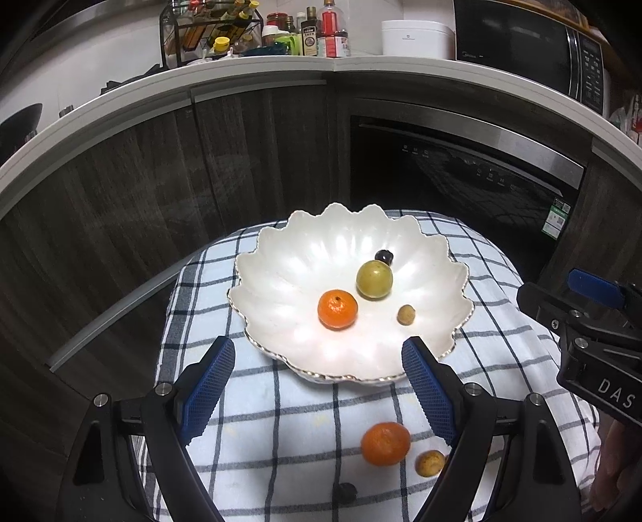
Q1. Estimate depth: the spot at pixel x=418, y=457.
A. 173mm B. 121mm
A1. A. 173mm

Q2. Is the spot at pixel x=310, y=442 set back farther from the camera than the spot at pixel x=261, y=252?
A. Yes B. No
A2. B. No

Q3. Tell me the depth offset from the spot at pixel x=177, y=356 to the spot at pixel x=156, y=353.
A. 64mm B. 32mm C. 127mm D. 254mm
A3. D. 254mm

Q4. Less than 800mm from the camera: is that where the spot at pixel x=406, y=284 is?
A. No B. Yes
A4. B. Yes

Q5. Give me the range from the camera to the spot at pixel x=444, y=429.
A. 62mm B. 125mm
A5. A. 62mm

